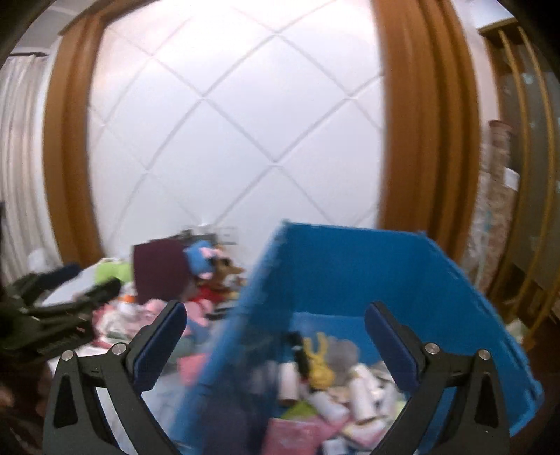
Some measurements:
(1) Between the point at (x=195, y=110) and the point at (x=140, y=173), how far is it (m)? Round it.
Solution: 0.39
(2) Quick one: the point at (x=459, y=253) or the point at (x=153, y=250), which is farther out from the camera?
Solution: point at (x=459, y=253)
(3) Please tell me the depth of the point at (x=129, y=184) as seen from the camera. Answer in m. Round it.
Solution: 0.87
(4) Work out how far the point at (x=212, y=274) is from the camera's viewpoint. Answer in m. Round it.
Solution: 0.64
(5) the depth at the point at (x=140, y=173) (m)? Round it.
Solution: 0.84
(6) Of the point at (x=195, y=110) and the point at (x=137, y=317), is the latter farther from the camera? Yes or no?
Solution: No.
(7) how far is the point at (x=212, y=274) from the point at (x=459, y=253) in real life
Answer in m. Round it.
Solution: 1.05
